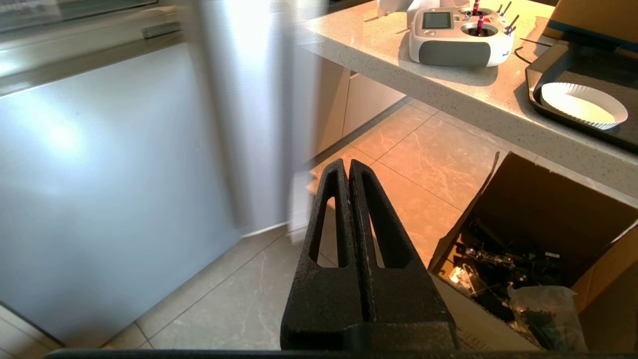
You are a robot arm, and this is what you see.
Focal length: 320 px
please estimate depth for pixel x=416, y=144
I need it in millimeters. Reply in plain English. 1541 mm.
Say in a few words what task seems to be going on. Opening or closing a fridge-like door
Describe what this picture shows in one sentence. A black gripper points into a room with a tiled floor, beside a large pale door or panel on the left, a speckled countertop holding a white remote controller and a dark tray, and an open cardboard box of assorted items on the floor.
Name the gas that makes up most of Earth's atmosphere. Nitrogen
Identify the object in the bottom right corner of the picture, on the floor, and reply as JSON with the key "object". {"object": "open cardboard box"}
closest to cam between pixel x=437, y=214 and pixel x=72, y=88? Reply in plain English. Pretty sure it's pixel x=72, y=88.
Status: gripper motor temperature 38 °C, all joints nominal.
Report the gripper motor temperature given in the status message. The gripper motor temperature is 38 °C.
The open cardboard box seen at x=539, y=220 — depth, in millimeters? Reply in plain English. Estimated at 931 mm.
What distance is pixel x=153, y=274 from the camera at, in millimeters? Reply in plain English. About 911 mm.
